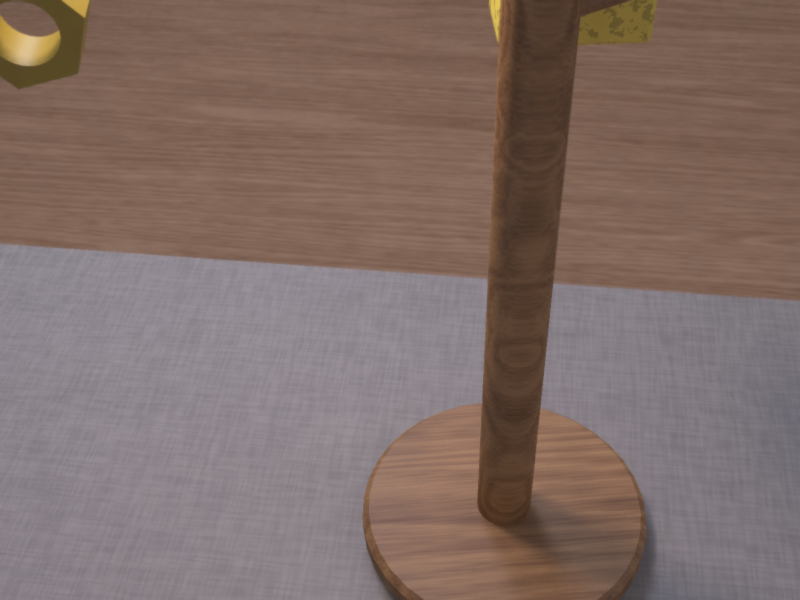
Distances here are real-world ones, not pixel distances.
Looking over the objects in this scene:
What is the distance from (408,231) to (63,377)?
136.7cm

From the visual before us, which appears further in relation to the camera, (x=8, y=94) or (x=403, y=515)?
(x=8, y=94)

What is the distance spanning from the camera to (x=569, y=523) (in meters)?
0.491

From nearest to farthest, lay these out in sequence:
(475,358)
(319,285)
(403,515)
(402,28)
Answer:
(403,515) < (475,358) < (319,285) < (402,28)

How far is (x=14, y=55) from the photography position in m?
0.315

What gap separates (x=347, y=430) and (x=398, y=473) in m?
0.049

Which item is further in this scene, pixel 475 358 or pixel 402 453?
pixel 475 358

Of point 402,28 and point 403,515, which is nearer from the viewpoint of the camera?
point 403,515

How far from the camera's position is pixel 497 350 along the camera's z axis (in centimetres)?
41.9

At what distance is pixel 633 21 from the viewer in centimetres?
39.1

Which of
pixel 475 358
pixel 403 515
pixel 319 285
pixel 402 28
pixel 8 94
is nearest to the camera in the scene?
pixel 403 515

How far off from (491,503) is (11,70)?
0.912ft

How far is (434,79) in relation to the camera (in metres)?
2.303

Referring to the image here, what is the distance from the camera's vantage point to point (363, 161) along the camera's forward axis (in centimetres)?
208.7

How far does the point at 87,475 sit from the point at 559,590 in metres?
0.237

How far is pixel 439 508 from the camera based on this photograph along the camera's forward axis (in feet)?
1.636

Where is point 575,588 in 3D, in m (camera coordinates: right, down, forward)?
(0.076, 0.125, 0.466)

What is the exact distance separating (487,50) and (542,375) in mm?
2044

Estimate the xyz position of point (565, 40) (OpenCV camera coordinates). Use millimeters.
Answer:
(50, -79, 327)

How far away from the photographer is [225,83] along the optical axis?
230.8 cm

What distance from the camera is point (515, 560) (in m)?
0.477

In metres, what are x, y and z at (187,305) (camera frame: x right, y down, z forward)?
(-0.123, 0.003, 0.624)

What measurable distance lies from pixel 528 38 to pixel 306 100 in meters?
1.970
